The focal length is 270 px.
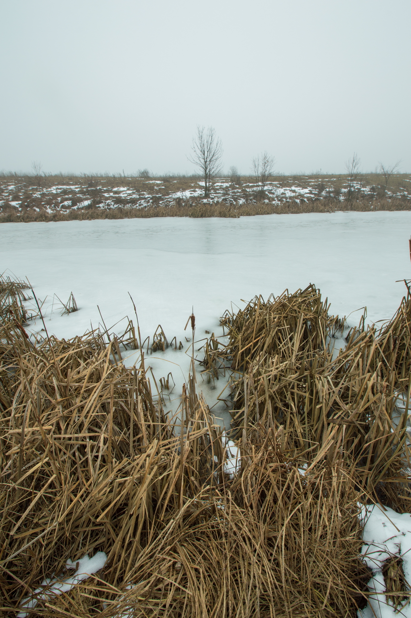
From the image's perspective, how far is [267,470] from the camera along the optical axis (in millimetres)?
963

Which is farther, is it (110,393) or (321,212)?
(321,212)

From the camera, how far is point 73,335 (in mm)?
2084

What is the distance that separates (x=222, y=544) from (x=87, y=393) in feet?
2.57

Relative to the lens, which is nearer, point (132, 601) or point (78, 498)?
point (132, 601)

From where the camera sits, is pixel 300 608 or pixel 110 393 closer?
pixel 300 608

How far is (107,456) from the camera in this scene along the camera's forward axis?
951 mm

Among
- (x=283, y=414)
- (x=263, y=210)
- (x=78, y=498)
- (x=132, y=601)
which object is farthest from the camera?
(x=263, y=210)

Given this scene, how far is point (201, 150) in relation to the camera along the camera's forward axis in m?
17.7

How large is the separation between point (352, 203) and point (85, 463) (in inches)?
635

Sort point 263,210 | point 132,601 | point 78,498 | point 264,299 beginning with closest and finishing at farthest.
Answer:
point 132,601
point 78,498
point 264,299
point 263,210

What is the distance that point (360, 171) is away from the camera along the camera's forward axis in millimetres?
26469

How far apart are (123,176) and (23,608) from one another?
3676 centimetres

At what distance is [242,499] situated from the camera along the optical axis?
0.96 meters

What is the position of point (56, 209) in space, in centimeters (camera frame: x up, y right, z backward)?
(621, -927, -1662)

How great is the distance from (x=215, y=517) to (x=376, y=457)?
709 mm

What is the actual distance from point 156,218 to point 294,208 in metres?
6.35

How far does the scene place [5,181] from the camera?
2436 cm

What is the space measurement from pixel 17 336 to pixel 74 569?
3.98 ft

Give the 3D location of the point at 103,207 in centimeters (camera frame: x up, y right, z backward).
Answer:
(626, -632, -1650)

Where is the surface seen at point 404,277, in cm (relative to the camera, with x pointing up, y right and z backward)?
(38, 238, -319)

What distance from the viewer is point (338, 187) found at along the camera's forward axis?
23.5 meters

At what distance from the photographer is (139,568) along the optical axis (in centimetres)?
81
